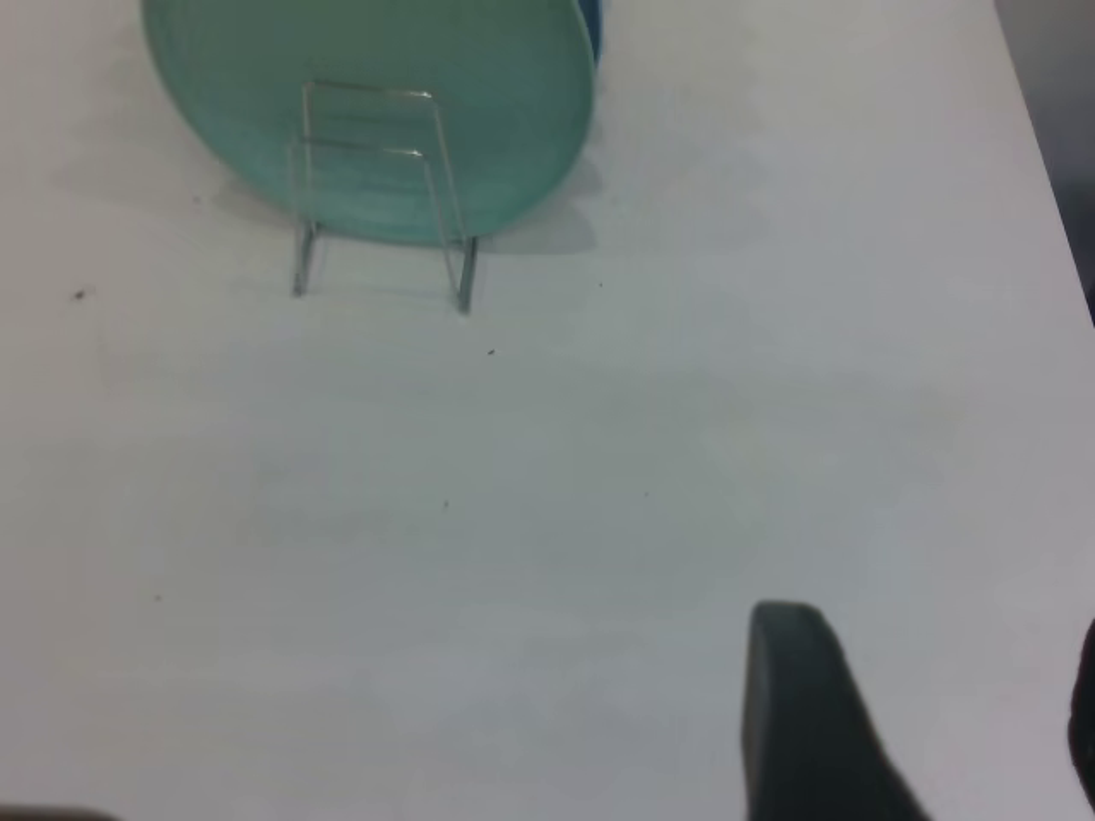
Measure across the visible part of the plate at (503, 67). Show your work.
True span ~ 19.7 cm
Opposite edges: (189, 121), (589, 121)
Span in pixels = 589 - 189 = 400 px
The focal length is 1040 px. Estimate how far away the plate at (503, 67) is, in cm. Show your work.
Depth = focal length * true span / span in pixels = 1040 * 19.7 / 400 = 51.2 cm
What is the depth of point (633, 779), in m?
0.410
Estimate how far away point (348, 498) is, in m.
0.471
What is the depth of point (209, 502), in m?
0.468
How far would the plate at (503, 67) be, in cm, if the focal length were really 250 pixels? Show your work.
Depth = focal length * true span / span in pixels = 250 * 19.7 / 400 = 12.3 cm
